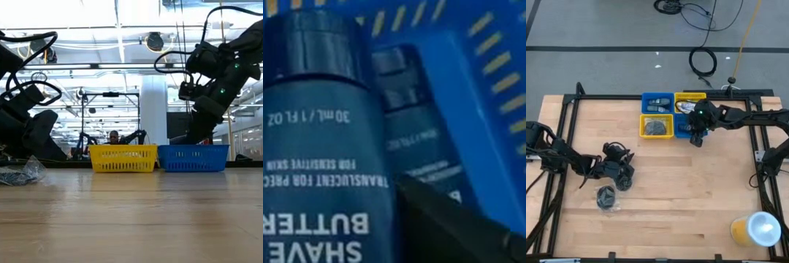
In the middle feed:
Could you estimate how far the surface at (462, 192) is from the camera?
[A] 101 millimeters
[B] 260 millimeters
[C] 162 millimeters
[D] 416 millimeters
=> C
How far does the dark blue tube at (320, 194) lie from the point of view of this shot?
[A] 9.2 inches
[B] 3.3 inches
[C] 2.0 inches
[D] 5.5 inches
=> B
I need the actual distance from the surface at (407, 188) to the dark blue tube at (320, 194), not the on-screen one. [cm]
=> 1.9 centimeters
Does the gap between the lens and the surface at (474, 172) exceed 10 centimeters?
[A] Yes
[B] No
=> A
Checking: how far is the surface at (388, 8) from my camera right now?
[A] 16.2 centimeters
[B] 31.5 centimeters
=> A
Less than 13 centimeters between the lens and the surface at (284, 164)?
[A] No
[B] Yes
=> B
